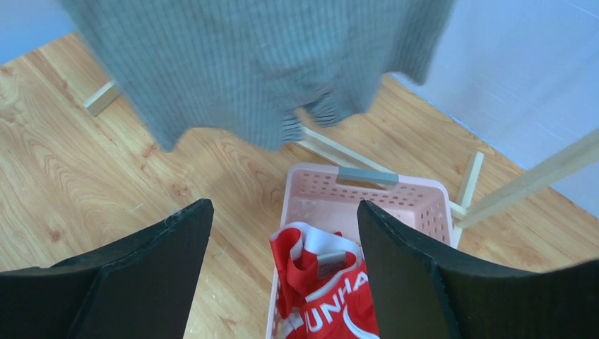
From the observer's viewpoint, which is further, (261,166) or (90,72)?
(90,72)

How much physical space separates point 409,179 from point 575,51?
0.254 m

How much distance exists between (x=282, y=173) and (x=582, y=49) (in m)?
0.416

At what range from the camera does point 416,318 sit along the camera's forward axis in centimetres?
7.8

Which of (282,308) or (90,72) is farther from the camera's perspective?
(90,72)

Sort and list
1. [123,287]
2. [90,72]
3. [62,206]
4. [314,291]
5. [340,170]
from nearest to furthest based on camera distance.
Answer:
1. [123,287]
2. [314,291]
3. [340,170]
4. [62,206]
5. [90,72]

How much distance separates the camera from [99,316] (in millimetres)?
65

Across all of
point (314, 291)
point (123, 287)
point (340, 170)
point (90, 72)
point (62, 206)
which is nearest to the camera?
point (123, 287)

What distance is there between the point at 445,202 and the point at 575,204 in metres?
0.292

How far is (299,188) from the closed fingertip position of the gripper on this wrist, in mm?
287

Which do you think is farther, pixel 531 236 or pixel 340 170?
pixel 531 236

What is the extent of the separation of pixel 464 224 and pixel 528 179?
0.125 m

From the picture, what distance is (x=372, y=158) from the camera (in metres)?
0.506

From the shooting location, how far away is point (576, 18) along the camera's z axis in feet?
1.161

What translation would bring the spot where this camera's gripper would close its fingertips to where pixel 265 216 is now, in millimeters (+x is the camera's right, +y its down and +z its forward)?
(-40, 52, 296)

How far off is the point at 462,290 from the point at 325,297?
0.825ft

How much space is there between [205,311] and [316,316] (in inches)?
6.67

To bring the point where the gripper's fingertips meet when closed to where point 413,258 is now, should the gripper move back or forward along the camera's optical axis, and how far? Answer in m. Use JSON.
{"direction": "back", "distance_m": 0.069}

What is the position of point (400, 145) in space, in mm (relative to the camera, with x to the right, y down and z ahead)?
(178, -39, 522)

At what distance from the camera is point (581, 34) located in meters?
0.360

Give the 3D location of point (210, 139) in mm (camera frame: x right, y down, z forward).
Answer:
(-140, -46, 496)

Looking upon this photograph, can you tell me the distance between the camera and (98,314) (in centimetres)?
6.4

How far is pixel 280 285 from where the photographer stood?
332mm

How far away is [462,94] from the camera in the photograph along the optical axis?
51.5 cm

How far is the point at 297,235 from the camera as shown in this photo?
34.0cm

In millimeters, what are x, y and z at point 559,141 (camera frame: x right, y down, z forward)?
(396, -39, 453)

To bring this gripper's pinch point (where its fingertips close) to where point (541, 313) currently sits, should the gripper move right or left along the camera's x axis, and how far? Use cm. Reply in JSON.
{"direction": "right", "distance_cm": 4.1}
